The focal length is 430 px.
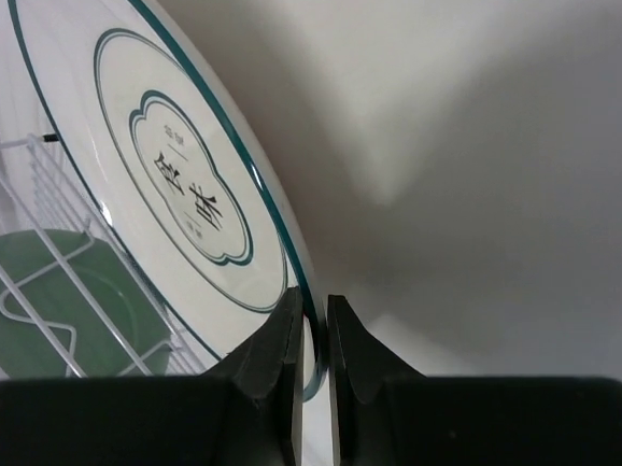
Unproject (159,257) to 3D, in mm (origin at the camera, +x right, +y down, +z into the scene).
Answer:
(-92, 15, 259)

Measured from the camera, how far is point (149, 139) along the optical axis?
0.195 meters

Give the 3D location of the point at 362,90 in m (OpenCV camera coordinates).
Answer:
(0.013, -0.036, 0.109)

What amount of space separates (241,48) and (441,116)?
0.069 metres

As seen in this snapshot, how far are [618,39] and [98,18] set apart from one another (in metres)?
0.175

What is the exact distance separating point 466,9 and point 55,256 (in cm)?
25.8

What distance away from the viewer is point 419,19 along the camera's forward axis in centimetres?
8.9

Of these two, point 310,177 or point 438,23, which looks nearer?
point 438,23

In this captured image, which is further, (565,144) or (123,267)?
(123,267)

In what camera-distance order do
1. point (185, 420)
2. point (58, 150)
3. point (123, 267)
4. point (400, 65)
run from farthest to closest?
1. point (58, 150)
2. point (123, 267)
3. point (400, 65)
4. point (185, 420)

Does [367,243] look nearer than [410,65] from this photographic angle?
No

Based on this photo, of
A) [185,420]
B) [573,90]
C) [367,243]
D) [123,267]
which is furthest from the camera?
[123,267]

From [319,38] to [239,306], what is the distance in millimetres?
148

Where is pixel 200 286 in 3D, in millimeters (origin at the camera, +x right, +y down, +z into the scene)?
(-63, 31, 243)

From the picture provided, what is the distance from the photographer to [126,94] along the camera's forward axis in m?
0.187

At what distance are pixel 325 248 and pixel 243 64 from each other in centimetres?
6.8

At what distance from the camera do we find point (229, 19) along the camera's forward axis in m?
0.128

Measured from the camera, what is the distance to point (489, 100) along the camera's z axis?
0.088m

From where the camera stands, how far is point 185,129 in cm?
16.9

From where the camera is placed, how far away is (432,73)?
0.093 meters

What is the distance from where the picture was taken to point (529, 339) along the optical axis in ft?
0.374

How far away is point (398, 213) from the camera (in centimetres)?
12.3

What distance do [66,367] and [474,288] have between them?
24.5 cm
